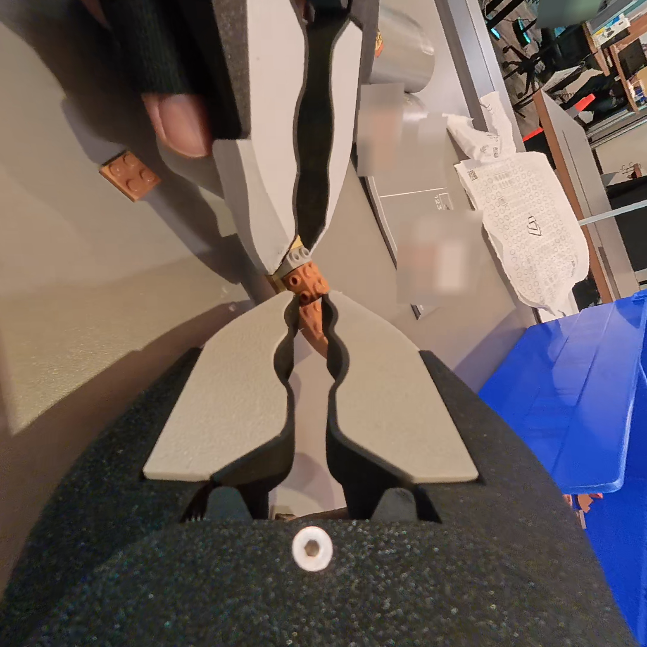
Is the surface at [207, 277] further away from the camera than the surface at [482, 382]? (yes/no)
no
Depth check: is the surface at [94, 437] in front of the surface at [277, 518] from the camera's point of view? (yes/no)
yes
How far back from the lens is the surface at [168, 220] (cm)?
14.6 cm
Who's farther from the camera here, the surface at [550, 390] or the loose orange plate at [129, 176]?
the surface at [550, 390]
what is distance of the surface at [102, 302] to the camera
Report lengths in cm.
12.3 cm
Distance, the loose orange plate at [129, 176] to the surface at [207, 277] (cm)?
5.2 cm
